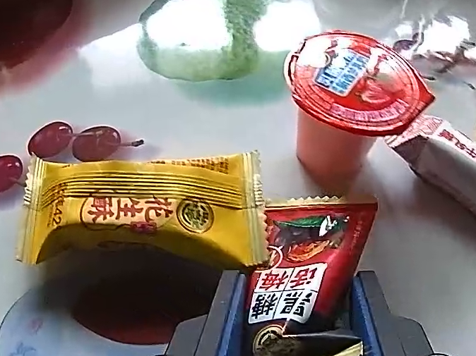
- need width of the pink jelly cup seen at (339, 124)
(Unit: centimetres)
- roughly 4.9 cm
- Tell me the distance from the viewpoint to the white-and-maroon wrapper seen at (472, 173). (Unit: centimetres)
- roughly 14.9 cm
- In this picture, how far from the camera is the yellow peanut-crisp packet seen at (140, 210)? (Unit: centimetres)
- roughly 12.1 cm
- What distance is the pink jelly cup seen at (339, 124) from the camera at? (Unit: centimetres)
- roughly 12.2 cm
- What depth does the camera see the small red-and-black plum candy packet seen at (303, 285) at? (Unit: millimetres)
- roughly 110 mm
